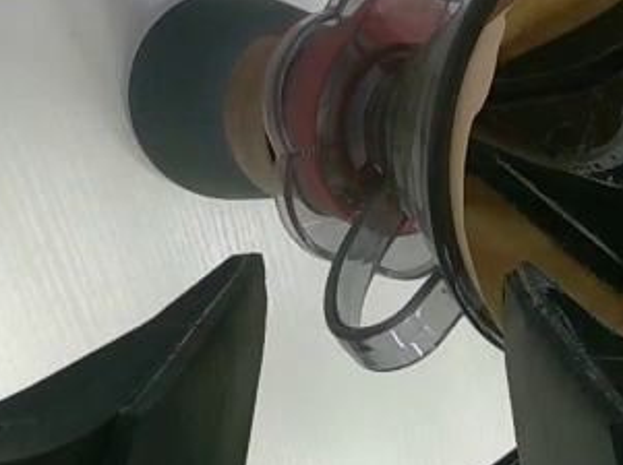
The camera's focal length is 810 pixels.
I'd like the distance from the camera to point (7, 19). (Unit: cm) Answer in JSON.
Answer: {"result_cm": 30.7}
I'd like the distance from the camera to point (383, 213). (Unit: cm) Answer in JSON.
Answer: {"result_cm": 20.6}
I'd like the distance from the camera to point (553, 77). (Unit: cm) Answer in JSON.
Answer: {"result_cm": 17.3}
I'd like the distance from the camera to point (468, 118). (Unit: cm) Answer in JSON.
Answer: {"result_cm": 15.5}
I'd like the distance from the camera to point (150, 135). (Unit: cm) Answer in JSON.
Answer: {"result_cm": 33.7}
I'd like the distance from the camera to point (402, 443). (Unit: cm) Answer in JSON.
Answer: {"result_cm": 46.1}
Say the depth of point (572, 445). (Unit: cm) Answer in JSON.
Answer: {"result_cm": 9.3}
